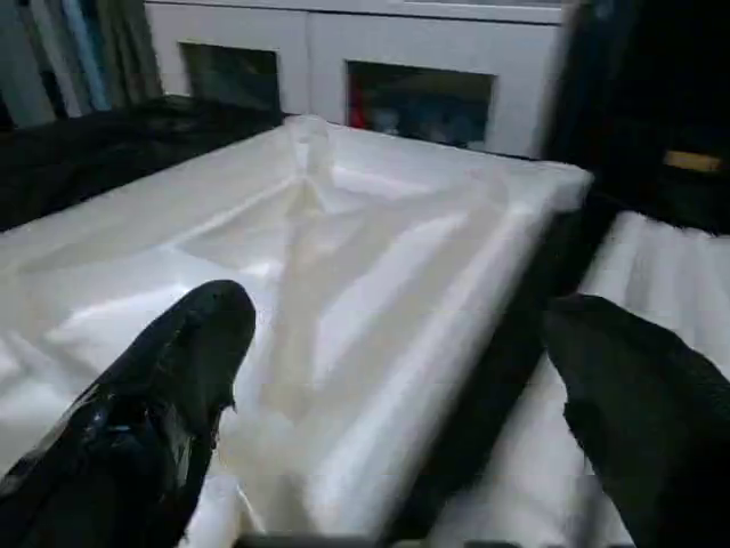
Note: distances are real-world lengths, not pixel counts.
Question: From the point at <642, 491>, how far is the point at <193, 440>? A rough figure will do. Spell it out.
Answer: Seven centimetres.

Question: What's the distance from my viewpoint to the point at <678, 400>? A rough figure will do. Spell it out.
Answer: Six centimetres.

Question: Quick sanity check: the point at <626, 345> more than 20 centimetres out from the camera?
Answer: No.

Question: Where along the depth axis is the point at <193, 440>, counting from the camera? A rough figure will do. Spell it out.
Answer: Seven centimetres.

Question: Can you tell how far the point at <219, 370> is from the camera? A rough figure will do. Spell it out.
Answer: Eight centimetres.

